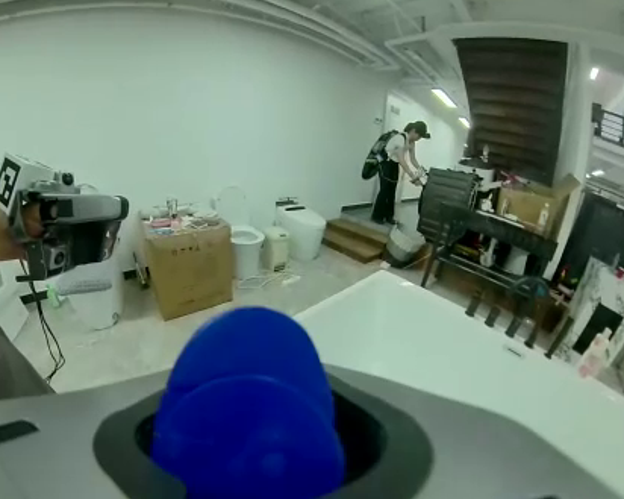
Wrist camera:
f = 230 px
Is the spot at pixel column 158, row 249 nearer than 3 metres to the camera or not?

Yes.

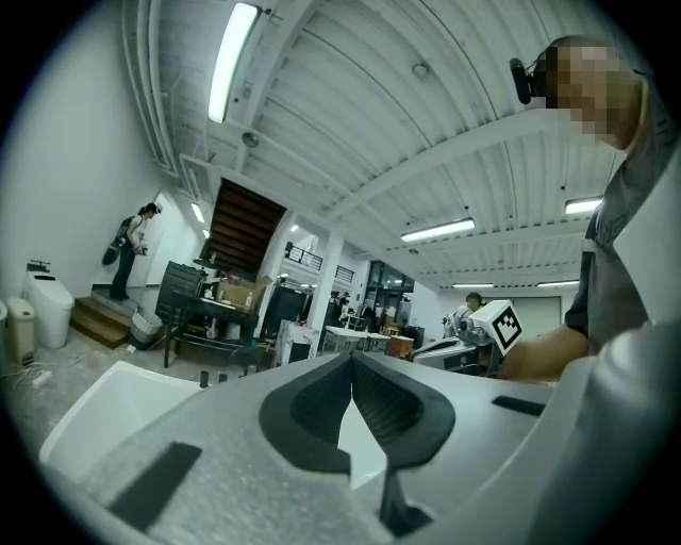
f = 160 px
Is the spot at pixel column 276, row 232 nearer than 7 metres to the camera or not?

Yes.

